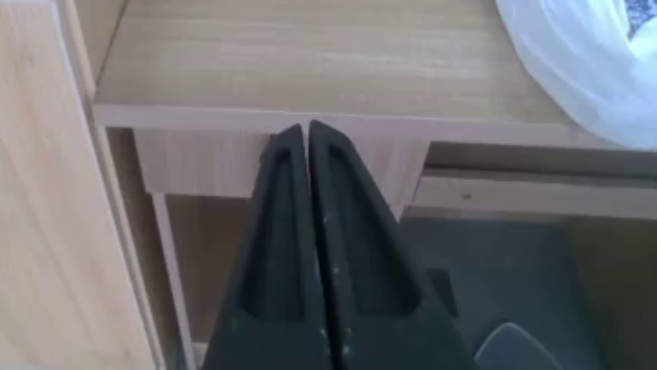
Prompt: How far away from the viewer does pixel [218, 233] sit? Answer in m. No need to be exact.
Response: 1.02 metres.

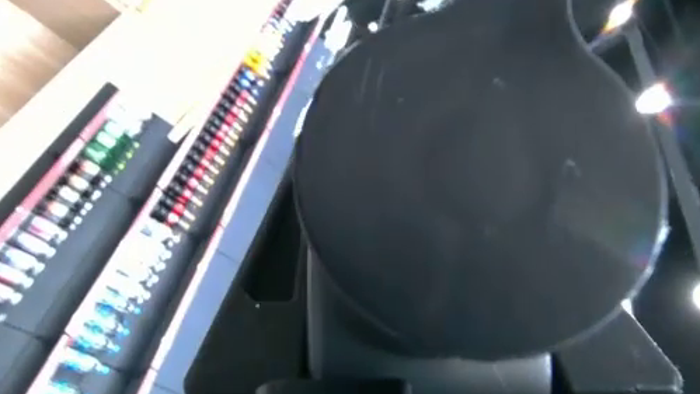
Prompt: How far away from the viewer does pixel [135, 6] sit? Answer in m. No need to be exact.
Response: 0.76 metres.

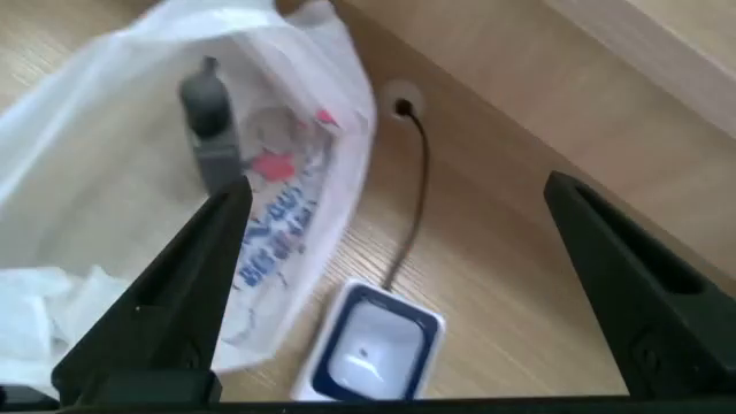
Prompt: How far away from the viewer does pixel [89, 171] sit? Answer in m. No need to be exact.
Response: 0.33 metres.

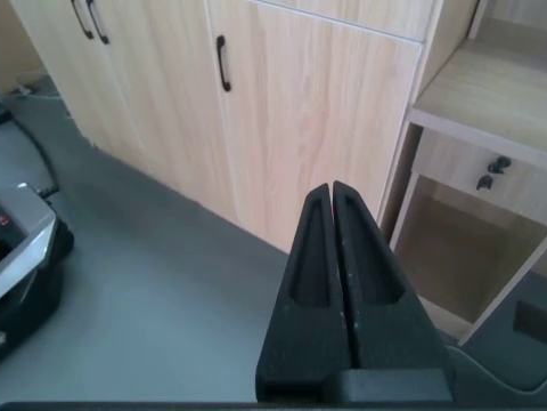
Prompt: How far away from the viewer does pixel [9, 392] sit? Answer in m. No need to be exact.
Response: 0.94 metres.

